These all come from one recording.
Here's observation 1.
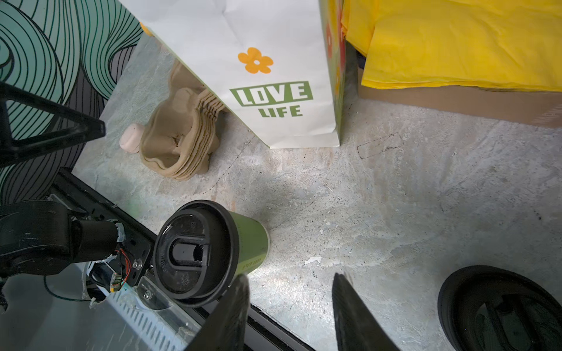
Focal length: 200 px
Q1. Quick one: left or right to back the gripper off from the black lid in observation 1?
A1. right

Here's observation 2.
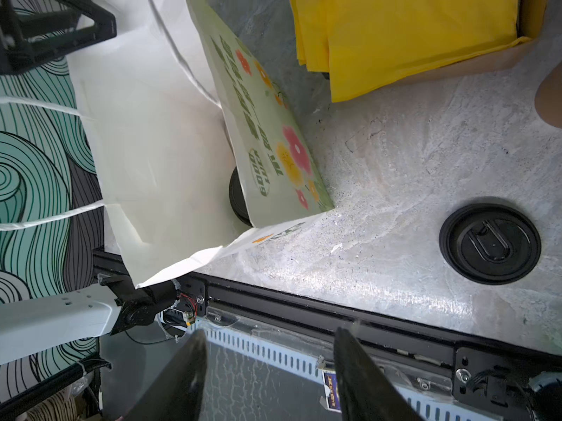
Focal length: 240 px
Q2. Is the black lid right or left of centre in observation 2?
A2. right

